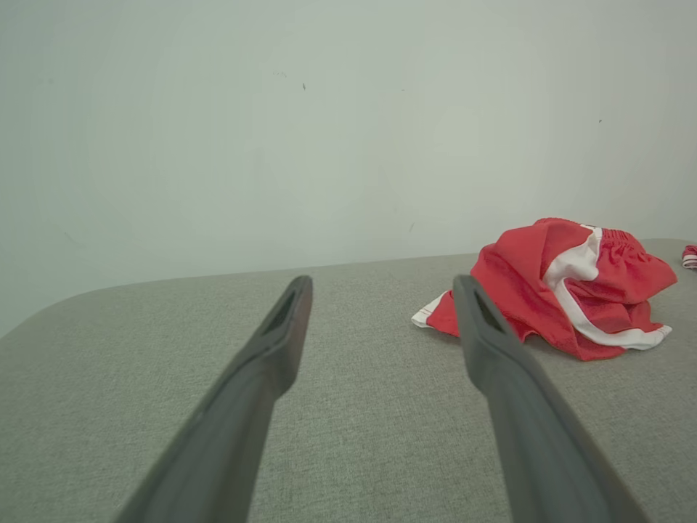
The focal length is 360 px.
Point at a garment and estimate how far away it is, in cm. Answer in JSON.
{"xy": [560, 290], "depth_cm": 30.5}
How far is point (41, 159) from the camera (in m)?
0.52
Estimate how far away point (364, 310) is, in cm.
36.7
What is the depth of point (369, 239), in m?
0.66
